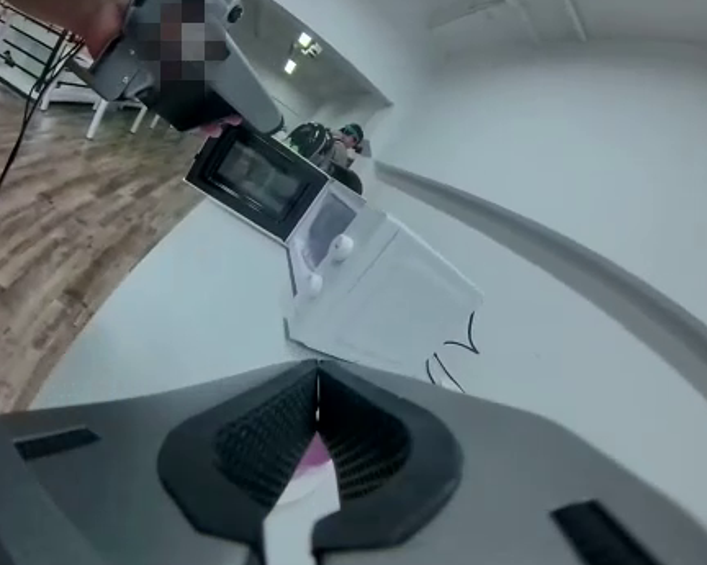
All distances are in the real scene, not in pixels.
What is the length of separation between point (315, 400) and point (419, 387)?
47 mm

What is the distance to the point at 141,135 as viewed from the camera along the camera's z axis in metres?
2.354

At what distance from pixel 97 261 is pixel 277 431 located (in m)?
1.575

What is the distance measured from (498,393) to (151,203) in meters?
2.725

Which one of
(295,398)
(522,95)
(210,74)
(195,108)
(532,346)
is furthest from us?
(522,95)

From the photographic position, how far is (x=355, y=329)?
40.6 cm

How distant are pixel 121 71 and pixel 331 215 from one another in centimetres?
64.4

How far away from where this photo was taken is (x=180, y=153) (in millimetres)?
2952

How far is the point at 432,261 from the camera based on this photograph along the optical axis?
379 millimetres

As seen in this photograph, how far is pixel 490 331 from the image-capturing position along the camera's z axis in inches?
49.27

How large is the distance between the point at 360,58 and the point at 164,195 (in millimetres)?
2522

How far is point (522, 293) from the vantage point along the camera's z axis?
1.187 meters

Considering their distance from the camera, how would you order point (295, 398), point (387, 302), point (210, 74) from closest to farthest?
point (295, 398), point (210, 74), point (387, 302)

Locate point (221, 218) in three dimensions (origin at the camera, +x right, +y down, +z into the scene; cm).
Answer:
(-35.3, -16.5, 58.9)

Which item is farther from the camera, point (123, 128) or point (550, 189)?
point (123, 128)

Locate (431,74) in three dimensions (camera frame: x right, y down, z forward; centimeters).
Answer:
(101.2, -242.1, 229.3)

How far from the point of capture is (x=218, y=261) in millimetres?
436

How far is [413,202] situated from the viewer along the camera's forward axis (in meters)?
2.086

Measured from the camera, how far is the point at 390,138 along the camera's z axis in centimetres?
257.5

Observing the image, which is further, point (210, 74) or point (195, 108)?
point (195, 108)

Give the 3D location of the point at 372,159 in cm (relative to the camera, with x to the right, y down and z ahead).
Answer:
(25.1, -145.6, 272.6)

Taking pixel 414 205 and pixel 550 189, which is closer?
pixel 550 189

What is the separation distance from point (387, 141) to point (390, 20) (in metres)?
1.416
